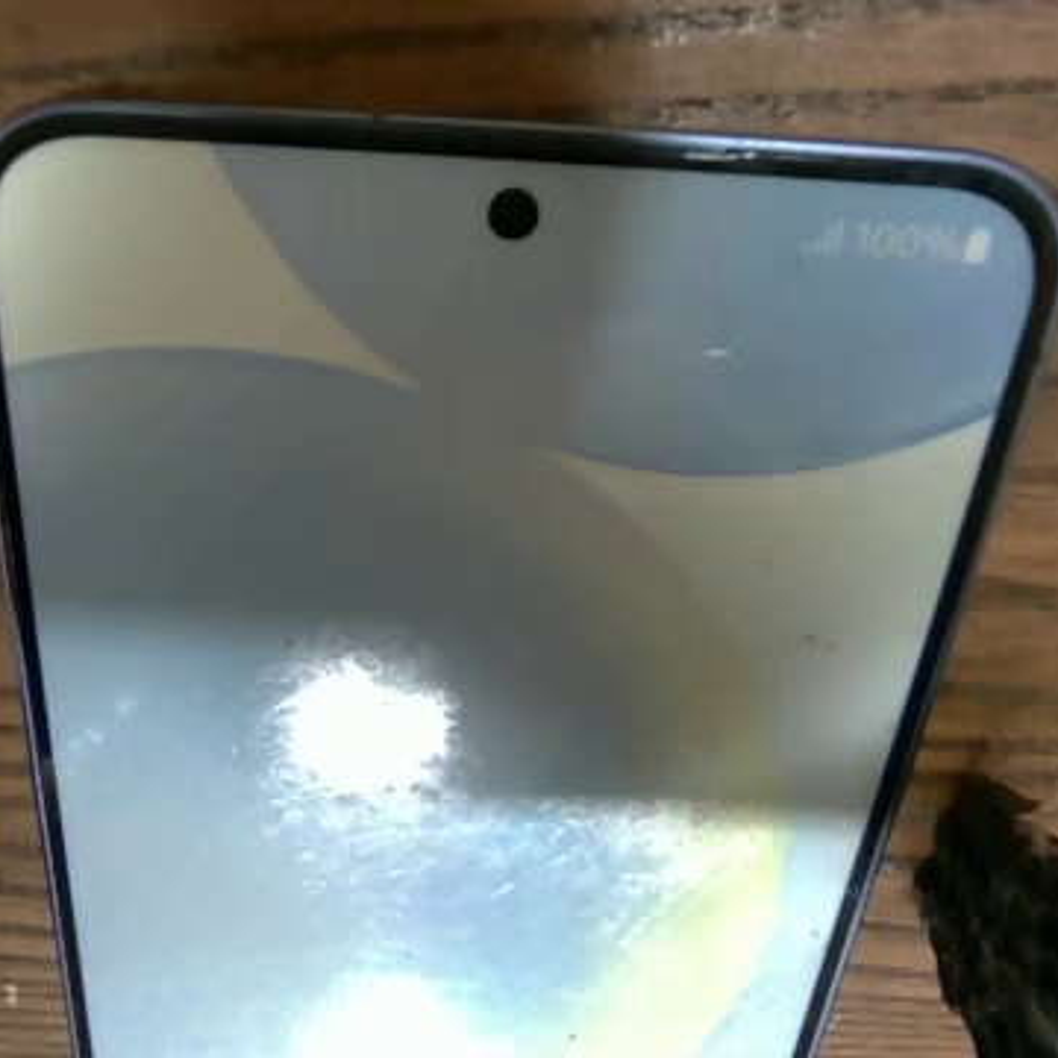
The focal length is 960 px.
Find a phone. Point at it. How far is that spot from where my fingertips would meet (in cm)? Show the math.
Where the fingertips would meet: at (413, 869), depth ≈ 9.5 cm
Phone: at (501, 415), depth ≈ 7.2 cm
Ahead = object depth - fingertip depth = 7.2 - 9.5 = -2.3 cm
Right of the fingertips ≈ 0.7 cm
Down from the fingertips ≈ -4.2 cm
Straight-line distance = sqrt(ahead^2 + right^2 + down^2) = sqrt((-2.3)^2 + 0.7^2 + (-4.2)^2) = 4.8 cm
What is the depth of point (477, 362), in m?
0.071
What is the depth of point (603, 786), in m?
0.087
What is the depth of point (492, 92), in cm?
6.8
